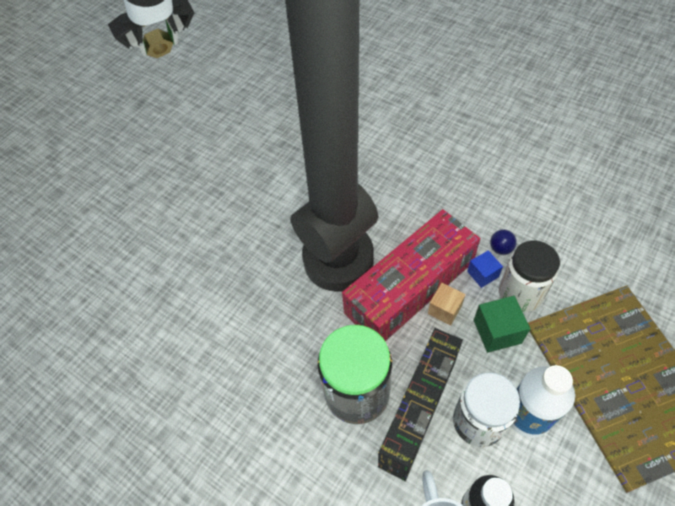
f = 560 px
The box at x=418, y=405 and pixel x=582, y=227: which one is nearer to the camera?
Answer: the box at x=418, y=405
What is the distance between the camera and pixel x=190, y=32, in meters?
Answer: 1.203 m
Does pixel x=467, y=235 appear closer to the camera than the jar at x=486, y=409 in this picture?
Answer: nope
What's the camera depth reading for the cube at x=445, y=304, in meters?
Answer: 0.792 m
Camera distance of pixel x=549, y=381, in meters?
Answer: 0.621 m
